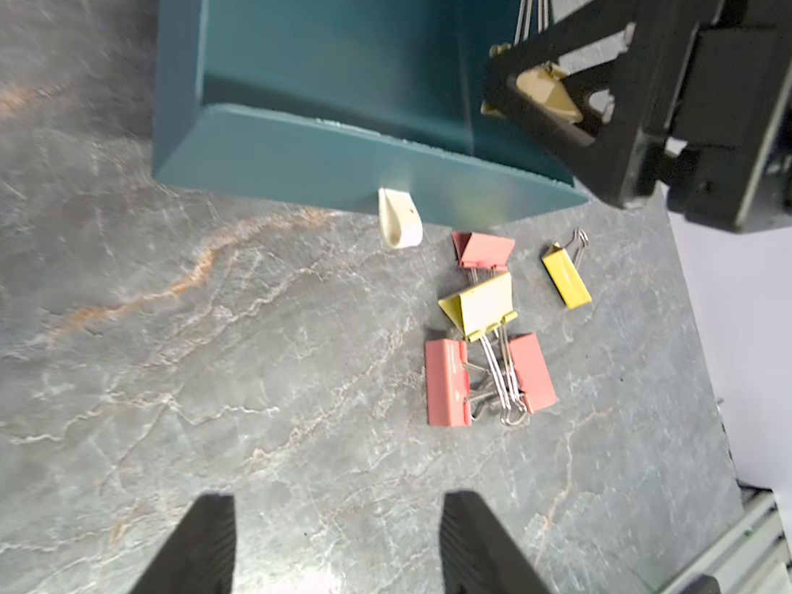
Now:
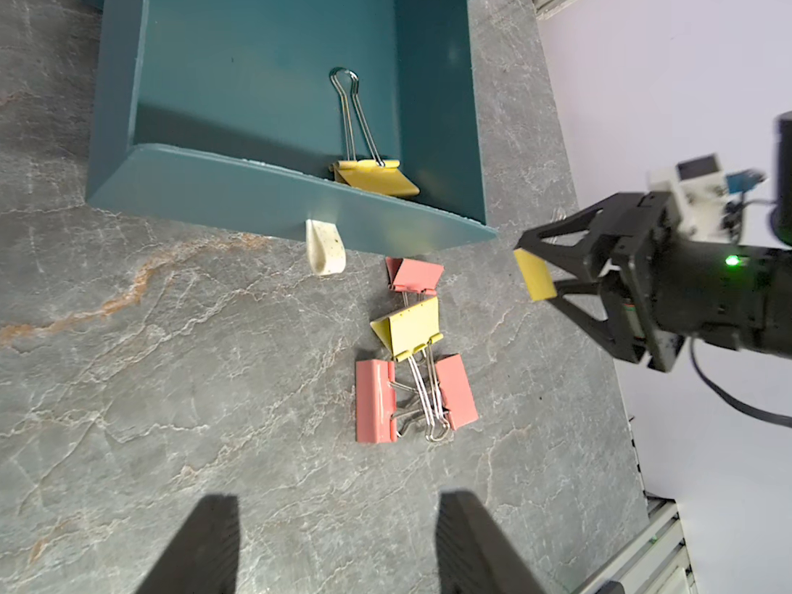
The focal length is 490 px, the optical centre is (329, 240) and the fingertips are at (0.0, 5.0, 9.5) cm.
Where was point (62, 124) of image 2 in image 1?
[123, 104]
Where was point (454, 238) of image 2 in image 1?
[527, 206]
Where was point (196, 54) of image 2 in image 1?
[257, 19]
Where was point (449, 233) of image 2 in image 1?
[524, 199]
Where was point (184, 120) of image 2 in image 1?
[248, 88]
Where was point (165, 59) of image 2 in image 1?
[226, 25]
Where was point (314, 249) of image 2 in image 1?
[388, 219]
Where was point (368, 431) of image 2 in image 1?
[441, 414]
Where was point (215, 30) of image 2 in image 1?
out of view
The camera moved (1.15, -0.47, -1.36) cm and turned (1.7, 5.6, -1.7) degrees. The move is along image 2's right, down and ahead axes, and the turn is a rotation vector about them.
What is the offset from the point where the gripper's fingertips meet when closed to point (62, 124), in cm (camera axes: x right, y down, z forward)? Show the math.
Match in image 1: (123, 104)
Lens distortion: small, but non-square pixels can throw off triangulation
Depth by eye: about 26.0 cm
Right of the camera: about -14.3 cm
Down from the camera: about -5.8 cm
Offset = (right, down, depth) - fingertips = (-14.3, -5.8, 26.0) - (0.0, 5.0, 9.5) = (-14.3, -10.8, 16.5) cm
Between the fingers? no
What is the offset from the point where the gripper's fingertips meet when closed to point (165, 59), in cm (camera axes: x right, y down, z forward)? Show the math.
Match in image 1: (226, 25)
Lens distortion: small, but non-square pixels can throw off triangulation
Depth by eye: about 22.6 cm
Right of the camera: about -7.6 cm
Down from the camera: about -7.8 cm
Offset = (right, down, depth) - fingertips = (-7.6, -7.8, 22.6) - (0.0, 5.0, 9.5) = (-7.6, -12.8, 13.1) cm
Between the fingers? no
